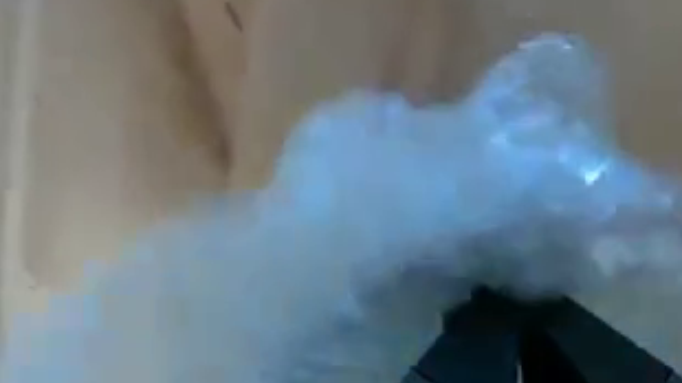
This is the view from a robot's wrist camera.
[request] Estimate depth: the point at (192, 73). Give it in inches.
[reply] 6.7 inches.
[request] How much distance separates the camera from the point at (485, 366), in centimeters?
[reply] 7.3 centimeters.
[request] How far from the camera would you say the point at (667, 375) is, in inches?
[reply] 2.7 inches.
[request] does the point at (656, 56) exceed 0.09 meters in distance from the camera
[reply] Yep.
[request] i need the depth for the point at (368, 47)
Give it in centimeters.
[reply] 16.9 centimeters.
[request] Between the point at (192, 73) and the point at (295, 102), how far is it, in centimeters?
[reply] 2.4 centimeters.
